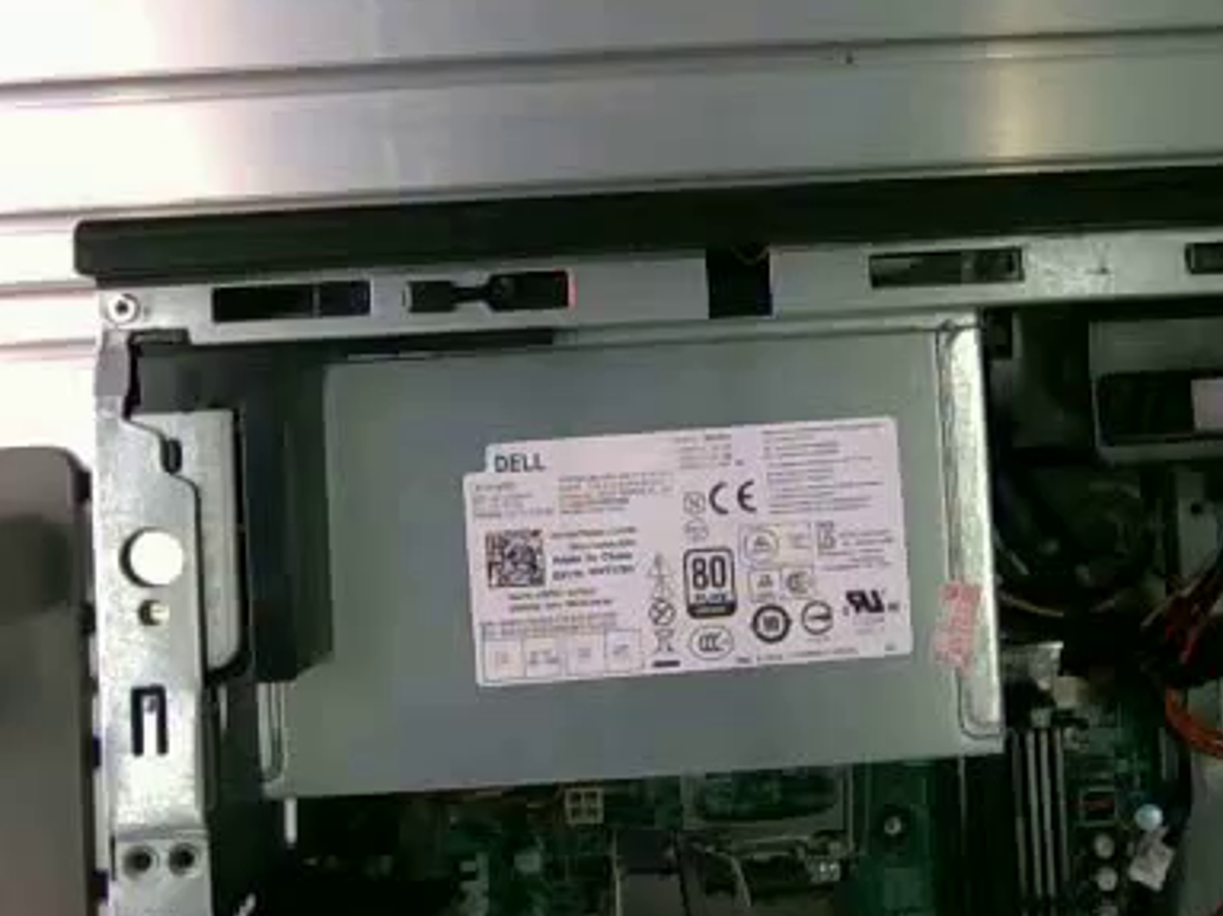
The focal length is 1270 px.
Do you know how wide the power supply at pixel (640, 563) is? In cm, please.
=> 7.6cm
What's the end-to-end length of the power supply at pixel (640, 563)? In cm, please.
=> 11.5cm
